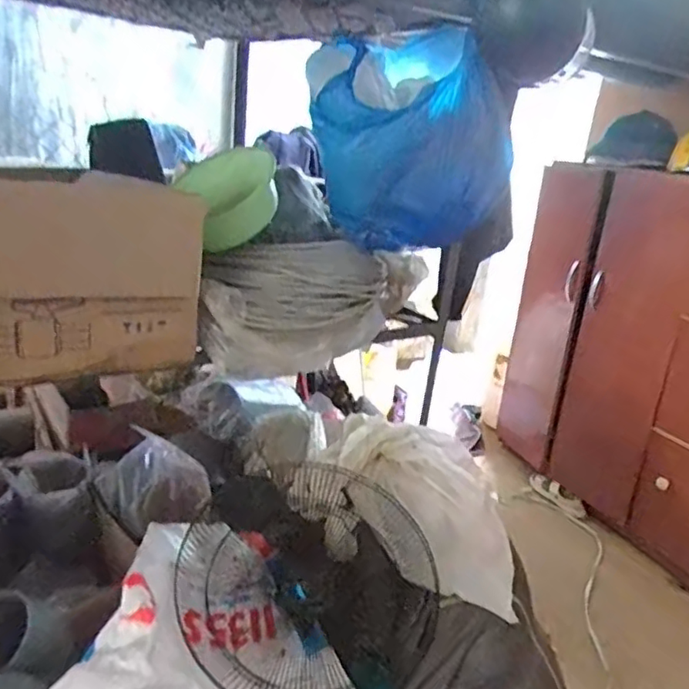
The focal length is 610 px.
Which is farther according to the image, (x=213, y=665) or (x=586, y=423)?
(x=586, y=423)

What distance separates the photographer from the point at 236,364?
1.017m

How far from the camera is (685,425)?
1.780 meters

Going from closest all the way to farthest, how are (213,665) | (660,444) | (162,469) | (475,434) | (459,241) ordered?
(213,665)
(459,241)
(162,469)
(660,444)
(475,434)

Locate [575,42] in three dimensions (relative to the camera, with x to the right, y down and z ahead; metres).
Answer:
(0.445, -0.582, 1.175)

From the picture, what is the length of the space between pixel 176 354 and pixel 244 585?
422 mm

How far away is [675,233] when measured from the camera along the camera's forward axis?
68.33 inches

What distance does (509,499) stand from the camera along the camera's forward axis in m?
2.122

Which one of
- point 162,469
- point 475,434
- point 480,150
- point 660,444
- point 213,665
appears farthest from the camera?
point 475,434

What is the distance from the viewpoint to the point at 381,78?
1.035 meters

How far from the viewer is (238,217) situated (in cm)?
105.2

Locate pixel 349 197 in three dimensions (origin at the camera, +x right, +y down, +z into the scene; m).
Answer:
(0.009, -0.267, 1.106)

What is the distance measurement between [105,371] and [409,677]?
0.701 m

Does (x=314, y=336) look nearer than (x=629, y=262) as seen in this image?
Yes

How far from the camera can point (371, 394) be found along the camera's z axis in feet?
8.256

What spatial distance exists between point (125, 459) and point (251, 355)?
563mm

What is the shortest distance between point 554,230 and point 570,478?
950mm

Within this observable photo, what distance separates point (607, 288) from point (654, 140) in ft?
2.106

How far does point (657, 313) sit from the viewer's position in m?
1.806

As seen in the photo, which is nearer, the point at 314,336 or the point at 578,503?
the point at 314,336

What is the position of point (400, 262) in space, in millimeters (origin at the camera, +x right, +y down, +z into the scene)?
(120, -176, 1310)

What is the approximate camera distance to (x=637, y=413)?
1.859 meters

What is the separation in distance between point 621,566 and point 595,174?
4.176ft
